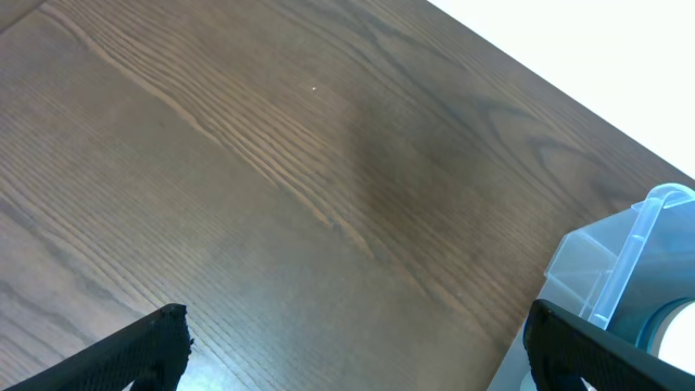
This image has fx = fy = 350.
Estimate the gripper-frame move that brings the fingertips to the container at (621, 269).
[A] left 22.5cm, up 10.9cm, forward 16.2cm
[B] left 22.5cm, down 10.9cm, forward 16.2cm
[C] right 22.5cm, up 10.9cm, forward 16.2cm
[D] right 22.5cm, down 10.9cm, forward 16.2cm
D
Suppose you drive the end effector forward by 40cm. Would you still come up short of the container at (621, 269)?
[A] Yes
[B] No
B
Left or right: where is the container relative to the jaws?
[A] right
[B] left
A
